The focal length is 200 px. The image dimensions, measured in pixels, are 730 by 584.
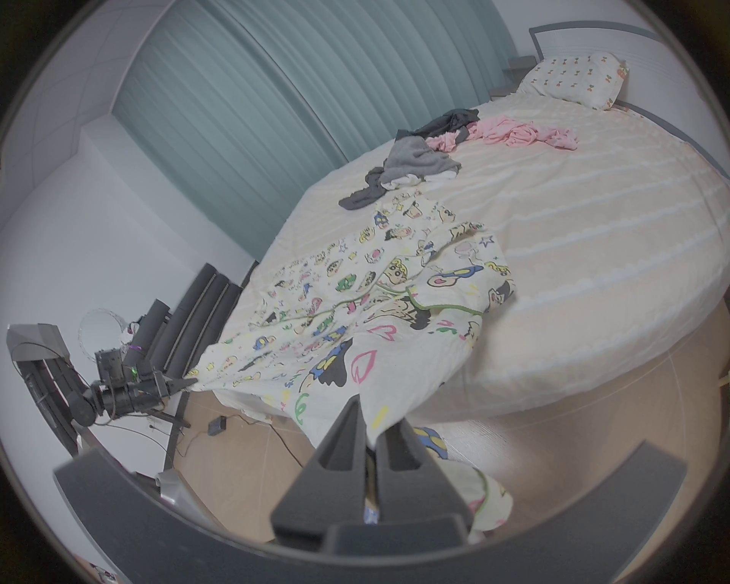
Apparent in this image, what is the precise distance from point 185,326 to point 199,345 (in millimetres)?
227

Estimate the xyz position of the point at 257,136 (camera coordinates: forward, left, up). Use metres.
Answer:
(1.277, 0.918, 1.333)

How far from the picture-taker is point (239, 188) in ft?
5.399

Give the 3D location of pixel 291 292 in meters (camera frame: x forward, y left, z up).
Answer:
(0.486, 0.189, 0.000)

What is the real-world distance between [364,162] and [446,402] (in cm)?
120.2

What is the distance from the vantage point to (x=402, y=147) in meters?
0.510

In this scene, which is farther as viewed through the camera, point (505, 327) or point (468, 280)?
point (505, 327)

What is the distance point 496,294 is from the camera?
0.167 meters

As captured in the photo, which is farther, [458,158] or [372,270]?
[458,158]

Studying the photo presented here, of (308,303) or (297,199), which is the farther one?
(297,199)

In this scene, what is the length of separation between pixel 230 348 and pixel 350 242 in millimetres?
376

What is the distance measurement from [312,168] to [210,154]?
1.056 meters

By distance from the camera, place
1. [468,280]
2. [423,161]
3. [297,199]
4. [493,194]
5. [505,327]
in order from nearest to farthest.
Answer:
[468,280]
[505,327]
[493,194]
[423,161]
[297,199]

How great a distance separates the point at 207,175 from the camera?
1.466 m

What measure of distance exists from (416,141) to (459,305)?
0.598 metres

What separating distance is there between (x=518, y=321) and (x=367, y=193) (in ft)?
1.775

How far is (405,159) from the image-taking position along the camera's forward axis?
0.493 metres

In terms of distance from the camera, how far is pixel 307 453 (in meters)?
0.635

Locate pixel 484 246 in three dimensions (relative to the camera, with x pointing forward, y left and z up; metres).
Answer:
(0.262, -0.178, 0.068)

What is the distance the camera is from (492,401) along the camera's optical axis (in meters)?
0.209

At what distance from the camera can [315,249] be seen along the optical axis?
0.601 m

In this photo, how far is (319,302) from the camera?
394mm

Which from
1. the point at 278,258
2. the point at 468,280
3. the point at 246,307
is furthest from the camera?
the point at 278,258
